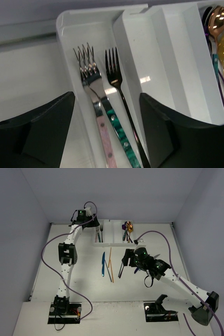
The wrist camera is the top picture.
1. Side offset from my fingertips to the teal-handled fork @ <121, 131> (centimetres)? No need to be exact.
right: 2 centimetres
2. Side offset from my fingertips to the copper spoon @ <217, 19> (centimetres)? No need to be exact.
right: 21 centimetres
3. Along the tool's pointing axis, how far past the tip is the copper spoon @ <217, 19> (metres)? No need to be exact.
roughly 0.19 metres
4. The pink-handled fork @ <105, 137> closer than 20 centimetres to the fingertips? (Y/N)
Y
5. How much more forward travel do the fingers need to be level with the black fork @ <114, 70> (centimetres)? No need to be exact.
roughly 7 centimetres
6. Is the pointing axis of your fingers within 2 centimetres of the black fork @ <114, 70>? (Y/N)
N
